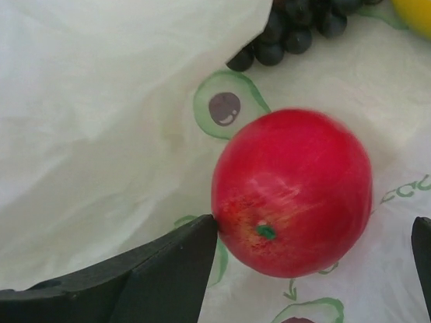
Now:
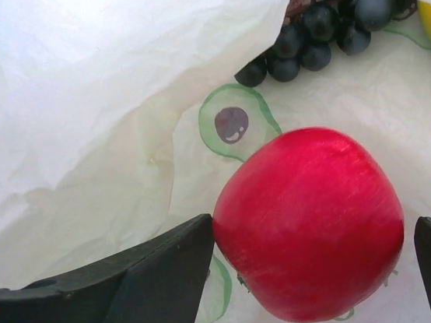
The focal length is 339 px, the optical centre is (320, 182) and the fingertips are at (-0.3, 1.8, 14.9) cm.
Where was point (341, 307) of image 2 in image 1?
[326, 263]
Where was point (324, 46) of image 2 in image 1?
[305, 30]
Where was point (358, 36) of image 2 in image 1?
[335, 20]
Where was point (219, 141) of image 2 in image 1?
[213, 124]
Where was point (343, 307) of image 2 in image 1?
[328, 263]
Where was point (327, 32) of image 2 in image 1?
[306, 17]
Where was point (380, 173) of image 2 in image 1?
[360, 148]
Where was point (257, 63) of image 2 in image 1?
[246, 48]
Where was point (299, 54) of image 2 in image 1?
[282, 39]
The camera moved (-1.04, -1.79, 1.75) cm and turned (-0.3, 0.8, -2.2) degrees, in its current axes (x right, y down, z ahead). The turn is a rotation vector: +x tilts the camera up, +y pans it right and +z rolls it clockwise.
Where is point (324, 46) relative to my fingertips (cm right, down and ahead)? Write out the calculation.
In image 1: (305, 30)
Lens distortion: small
With the camera's turn undone = (305, 30) rotated by (0.3, -0.8, 2.2) degrees = (306, 27)
Parallax in y = 27 - 46 = -19 px
Pixels from centre = 27 - 182 = -155 px
Depth = (focal length · move down - pixels from centre · move ahead) / parallax = (339 · (-1.79) - (-155) · 1.75) / (-19) = (-606.81 - (-271.25)) / (-19) = -335.56 / (-19) = 17.7 cm
Right of the camera = (x - centre x) · depth / focal length = (324 - 320) · 17.7 / 339 = 0.2 cm
Down from the camera = (y - centre y) · depth / focal length = (46 - 182) · 17.7 / 339 = -7.1 cm
Offset = (right, down, depth) - fingertips = (0.2, -7.1, 17.7) - (-0.3, 1.8, 14.9) = (0.5, -8.9, 2.8) cm
Between the fingers? no
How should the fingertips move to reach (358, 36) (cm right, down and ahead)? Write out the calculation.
In image 1: (335, 20)
Lens distortion: small
With the camera's turn undone = (335, 20) rotated by (0.3, -0.8, 2.2) degrees = (337, 19)
Parallax in x = 337 - 358 = -21 px
Pixels from centre = 337 - 320 = 17 px
Depth = (focal length · move right - pixels from centre · move ahead) / parallax = (339 · (-1.04) - 17 · 1.75) / (-21) = (-352.56 - 29.75) / (-21) = -382.31 / (-21) = 18.2 cm
Right of the camera = (x - centre x) · depth / focal length = (358 - 320) · 18.2 / 339 = 2.0 cm
Down from the camera = (y - centre y) · depth / focal length = (36 - 182) · 18.2 / 339 = -7.8 cm
Offset = (right, down, depth) - fingertips = (2.0, -7.8, 18.2) - (-0.3, 1.8, 14.9) = (2.3, -9.6, 3.3) cm
Between the fingers? no
